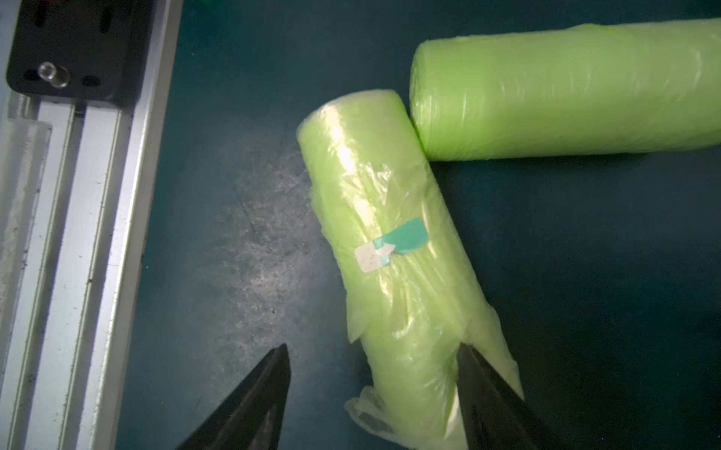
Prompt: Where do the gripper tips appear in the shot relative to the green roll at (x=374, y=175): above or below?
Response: Below.

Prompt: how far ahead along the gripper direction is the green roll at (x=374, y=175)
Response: 35 millimetres.

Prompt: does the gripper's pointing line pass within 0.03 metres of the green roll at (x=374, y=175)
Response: No.

